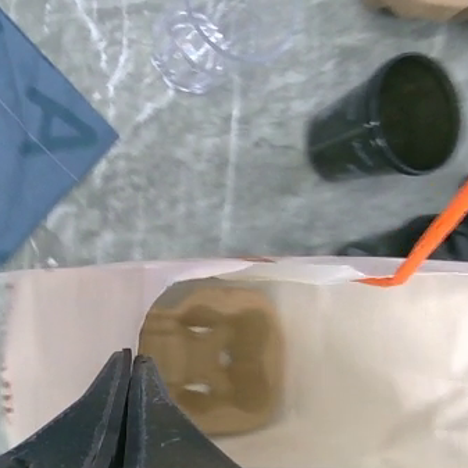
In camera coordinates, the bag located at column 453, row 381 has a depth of 29.8 cm.
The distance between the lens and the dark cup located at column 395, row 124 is 44.2 cm.
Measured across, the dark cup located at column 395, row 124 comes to 8.0 cm.
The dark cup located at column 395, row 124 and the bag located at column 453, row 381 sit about 23.9 cm from each other.
